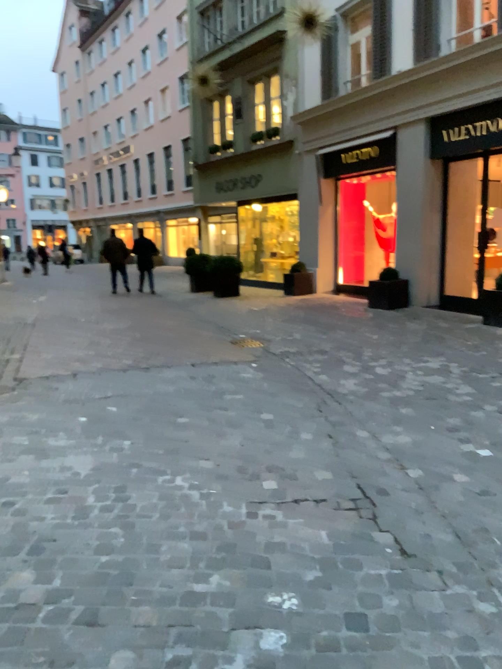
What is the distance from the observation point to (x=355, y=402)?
14.6ft

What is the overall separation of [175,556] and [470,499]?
150 cm

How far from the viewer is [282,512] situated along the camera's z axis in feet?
8.81

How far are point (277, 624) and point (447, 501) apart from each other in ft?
4.11

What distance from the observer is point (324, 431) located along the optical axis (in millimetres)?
3824

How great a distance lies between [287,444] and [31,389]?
2.56 m

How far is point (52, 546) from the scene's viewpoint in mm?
2404

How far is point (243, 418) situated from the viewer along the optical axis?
161 inches

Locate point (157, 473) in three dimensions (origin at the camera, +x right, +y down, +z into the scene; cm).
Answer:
(-52, 82, 313)

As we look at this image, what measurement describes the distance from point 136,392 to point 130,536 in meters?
2.36

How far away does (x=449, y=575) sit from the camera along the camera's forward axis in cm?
220

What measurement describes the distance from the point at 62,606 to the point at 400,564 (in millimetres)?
1309

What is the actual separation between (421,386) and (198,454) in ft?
7.53

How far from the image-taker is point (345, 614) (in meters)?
1.97

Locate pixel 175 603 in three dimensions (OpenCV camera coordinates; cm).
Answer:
(-27, 100, 202)

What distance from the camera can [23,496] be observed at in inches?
113

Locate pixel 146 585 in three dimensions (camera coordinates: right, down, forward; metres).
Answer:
(-0.39, 0.98, 2.12)

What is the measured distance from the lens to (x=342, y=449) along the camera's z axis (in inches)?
137
